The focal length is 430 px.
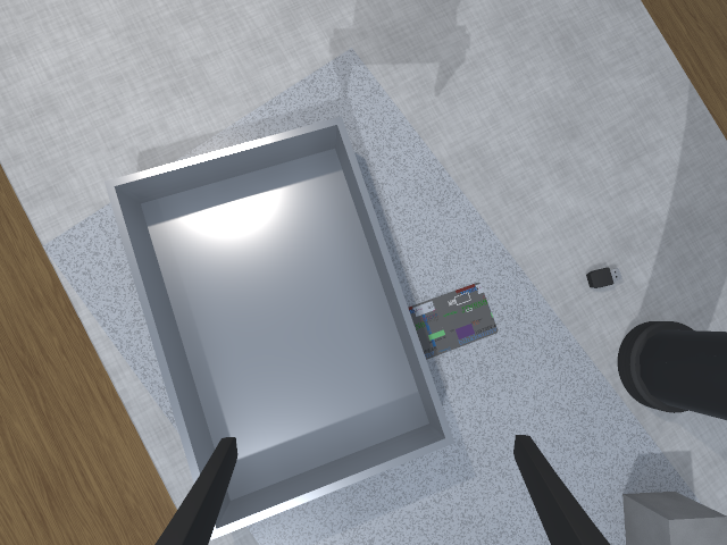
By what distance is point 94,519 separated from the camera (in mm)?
1094

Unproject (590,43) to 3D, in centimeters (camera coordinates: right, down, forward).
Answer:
(25.4, -25.7, 47.8)

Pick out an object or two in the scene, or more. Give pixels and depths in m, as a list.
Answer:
- block [671, 520]: 0.366 m
- bin [278, 318]: 0.404 m
- plug [603, 277]: 0.437 m
- card [452, 320]: 0.423 m

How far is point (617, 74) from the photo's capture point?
477 millimetres

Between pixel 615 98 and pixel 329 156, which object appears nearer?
pixel 329 156

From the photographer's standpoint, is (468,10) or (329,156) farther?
(468,10)

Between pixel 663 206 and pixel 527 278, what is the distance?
0.588 feet

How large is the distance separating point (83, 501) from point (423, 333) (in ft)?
3.807

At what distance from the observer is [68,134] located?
40.7 centimetres

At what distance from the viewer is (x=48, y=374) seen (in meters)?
1.122

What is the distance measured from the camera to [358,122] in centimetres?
43.8

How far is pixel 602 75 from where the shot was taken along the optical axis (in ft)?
1.557

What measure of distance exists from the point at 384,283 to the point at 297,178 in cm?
13.5

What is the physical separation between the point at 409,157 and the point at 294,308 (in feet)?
0.633

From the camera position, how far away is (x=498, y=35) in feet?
1.532

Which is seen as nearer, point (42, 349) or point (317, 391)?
point (317, 391)

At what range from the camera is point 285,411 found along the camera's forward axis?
0.395 meters

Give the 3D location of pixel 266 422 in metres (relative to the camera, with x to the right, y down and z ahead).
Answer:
(-0.089, 0.138, 0.392)
